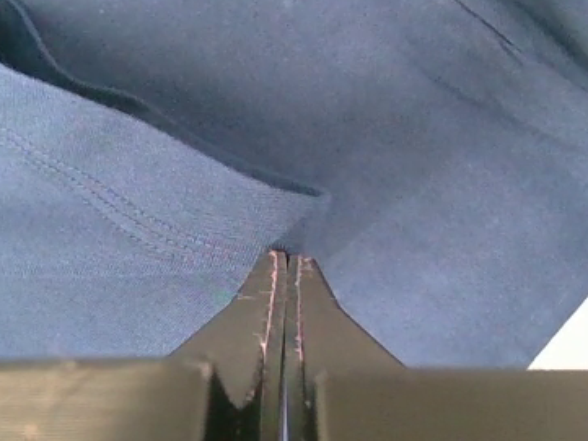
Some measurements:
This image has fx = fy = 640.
From where this photo was taken, how far away is the spot at pixel (315, 176)? I need it in cm. A rough figure will do.
Answer:
20 centimeters
How far does the camera sit from the spot at pixel (448, 220)? I need it in cm. A rough figure will do.
Answer:
20 centimeters
From the camera, how far is the spot at pixel (166, 170)? I need it in cm. A rough figure will do.
Answer:
18 centimeters
Depth estimate for the spot at pixel (18, 170), please. I need it in cm. A rough figure will do.
Answer:
19 centimeters
Report the depth value at the spot at pixel (357, 38). I need it in cm. A rough figure will do.
Answer:
19 centimeters
Checking: how far is the spot at pixel (193, 109) from my camera right now? I need it in cm. A rough figure will do.
Answer:
20 centimeters
Tell me how far it is between the spot at pixel (357, 38) and the spot at pixel (166, 170). I need it in cm. A rough figure will do.
Answer:
7 centimeters
